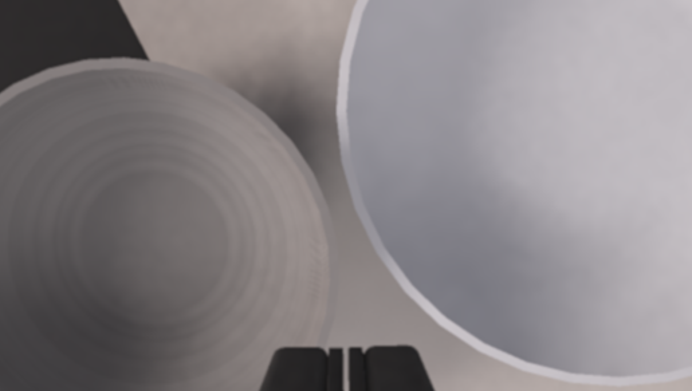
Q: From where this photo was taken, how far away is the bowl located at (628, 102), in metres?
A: 0.292 m.
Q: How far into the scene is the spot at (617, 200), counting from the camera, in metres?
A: 0.298 m.
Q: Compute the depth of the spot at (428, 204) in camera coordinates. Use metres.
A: 0.288 m.
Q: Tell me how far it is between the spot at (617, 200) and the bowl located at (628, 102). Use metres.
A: 0.034 m.
